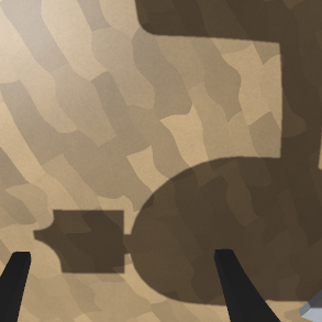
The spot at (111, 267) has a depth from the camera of 0.139 metres.
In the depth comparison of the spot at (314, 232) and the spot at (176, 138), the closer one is the spot at (176, 138).
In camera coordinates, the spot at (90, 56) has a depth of 0.102 metres.
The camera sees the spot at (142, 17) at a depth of 0.098 metres.
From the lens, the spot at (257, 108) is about 0.114 metres away.
